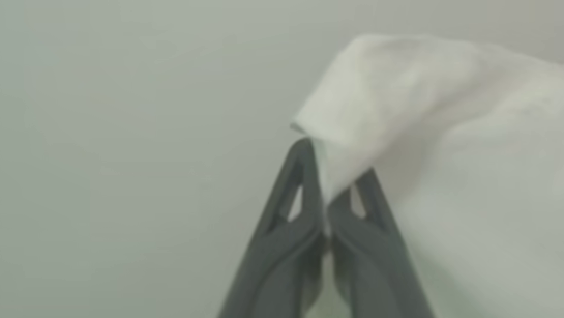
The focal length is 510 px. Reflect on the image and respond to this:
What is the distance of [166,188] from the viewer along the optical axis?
442 millimetres

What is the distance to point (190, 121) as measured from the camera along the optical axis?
1.356 feet

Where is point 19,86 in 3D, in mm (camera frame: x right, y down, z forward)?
(-199, -56, 408)

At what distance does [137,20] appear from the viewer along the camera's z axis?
378 mm

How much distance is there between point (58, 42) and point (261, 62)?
14.9 cm

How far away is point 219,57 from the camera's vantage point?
386 mm

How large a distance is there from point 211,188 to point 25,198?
0.15m

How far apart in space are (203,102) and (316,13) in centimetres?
11.2

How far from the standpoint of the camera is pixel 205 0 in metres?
0.37

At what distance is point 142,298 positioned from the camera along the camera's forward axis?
49.5 cm

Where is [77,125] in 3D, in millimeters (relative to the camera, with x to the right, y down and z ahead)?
(-161, -27, 421)

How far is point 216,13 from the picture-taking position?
37.1cm

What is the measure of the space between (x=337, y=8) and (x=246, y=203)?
7.20 inches

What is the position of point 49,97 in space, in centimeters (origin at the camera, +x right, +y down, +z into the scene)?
(-17.8, -4.8, 41.1)

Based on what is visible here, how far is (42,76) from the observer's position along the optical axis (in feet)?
1.32

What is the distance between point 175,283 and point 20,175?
0.523 feet

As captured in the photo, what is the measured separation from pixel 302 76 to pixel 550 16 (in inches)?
7.64

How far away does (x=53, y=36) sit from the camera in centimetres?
38.9
